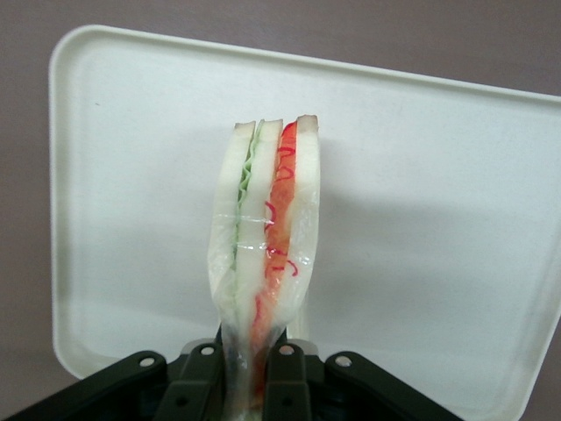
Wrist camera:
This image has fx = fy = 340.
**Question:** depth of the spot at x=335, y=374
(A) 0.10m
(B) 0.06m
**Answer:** A

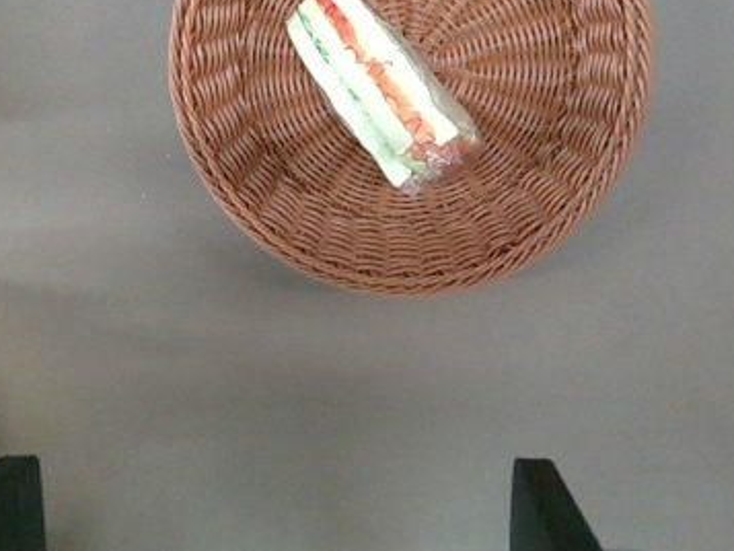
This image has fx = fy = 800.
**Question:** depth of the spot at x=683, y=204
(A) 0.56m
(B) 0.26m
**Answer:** A

